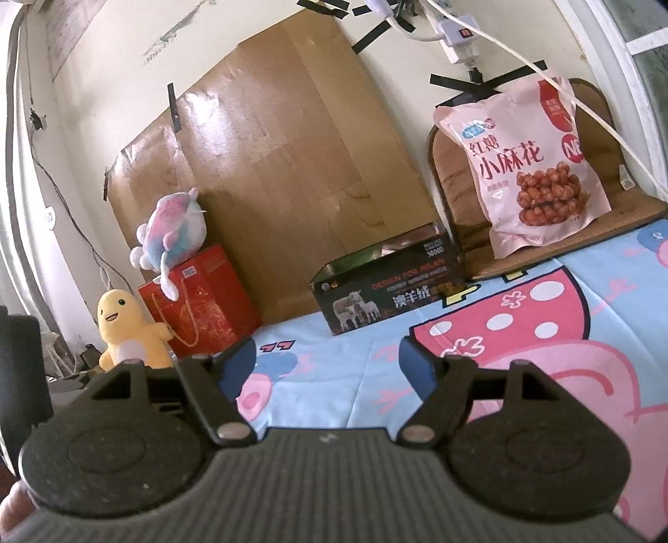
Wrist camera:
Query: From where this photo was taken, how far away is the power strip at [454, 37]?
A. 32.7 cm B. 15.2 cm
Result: A.
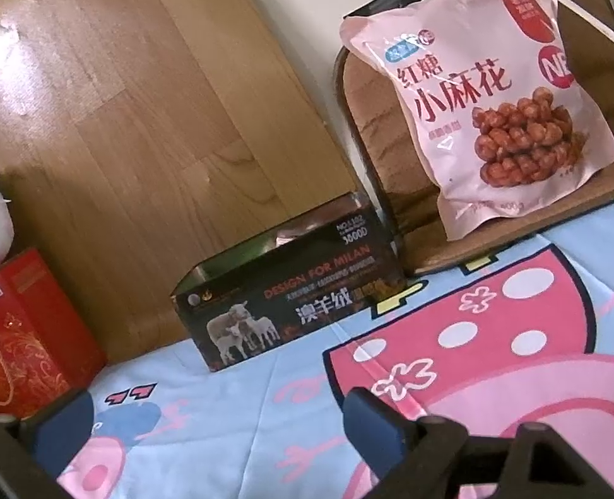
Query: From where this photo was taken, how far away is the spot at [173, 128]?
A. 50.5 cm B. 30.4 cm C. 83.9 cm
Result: A.
